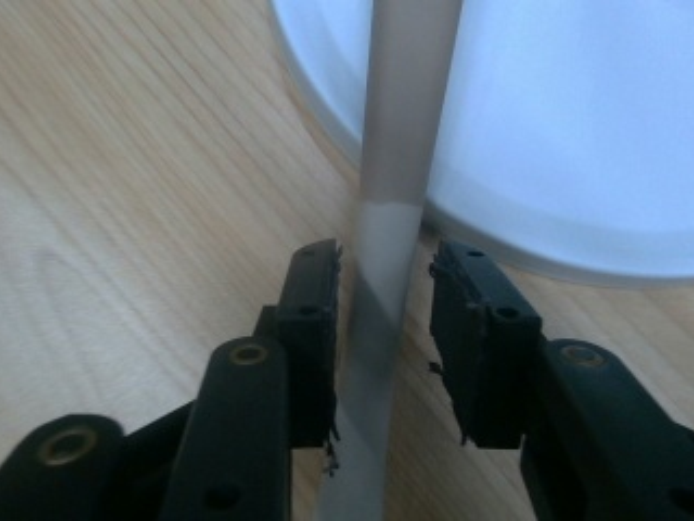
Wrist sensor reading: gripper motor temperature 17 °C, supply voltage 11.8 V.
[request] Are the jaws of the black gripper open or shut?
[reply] The jaws of the gripper are open.
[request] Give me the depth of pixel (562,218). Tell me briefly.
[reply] About 12.6 cm from the camera.
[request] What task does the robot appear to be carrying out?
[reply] The robot appears to be positioning its gripper around a long, pale rod-like object, possibly to grasp or release it.
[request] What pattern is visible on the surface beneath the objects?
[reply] The surface displays a light wood-grain pattern of fine streaks.
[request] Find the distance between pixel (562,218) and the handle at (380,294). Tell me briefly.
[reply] Just about 6.3 cm.
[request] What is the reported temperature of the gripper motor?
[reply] 17 °C
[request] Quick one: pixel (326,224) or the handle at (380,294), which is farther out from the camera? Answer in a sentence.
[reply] Pixel (326,224) is more distant.
